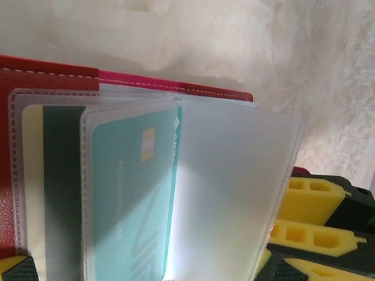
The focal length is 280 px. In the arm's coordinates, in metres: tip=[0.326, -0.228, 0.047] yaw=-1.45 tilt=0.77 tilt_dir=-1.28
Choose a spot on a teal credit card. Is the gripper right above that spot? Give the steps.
Teal credit card: at (132, 210)
Where the gripper would land: (130, 253)
Gap right in the picture ~ 0.001 m
Gap up in the picture ~ 0.018 m
Picture right, in the arm's axes = (cos(yaw), sin(yaw)) = (cos(-1.45), sin(-1.45)) = (0.121, -0.993)
Picture up, in the arm's axes = (-sin(yaw), cos(yaw)) = (0.993, 0.121)
Move = gap right * picture right + gap up * picture up = 0.001 * (0.121, -0.993) + 0.018 * (0.993, 0.121) = (0.018, 0.001) m
New position = tip + move = (0.326, -0.228) + (0.018, 0.001) = (0.344, -0.227) m
Length of the move = sqrt(0.018**2 + 0.001**2) = 0.018 m
Lined up (within 0.02 m)? 0.018 < 0.02, so yes
